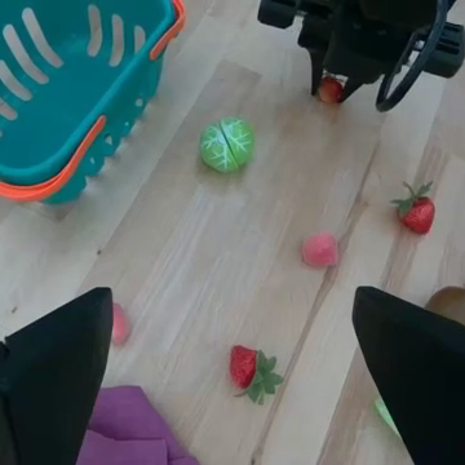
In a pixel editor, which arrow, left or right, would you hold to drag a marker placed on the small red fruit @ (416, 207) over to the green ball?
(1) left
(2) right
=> (1)
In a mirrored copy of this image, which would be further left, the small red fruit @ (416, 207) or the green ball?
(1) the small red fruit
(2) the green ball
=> (1)
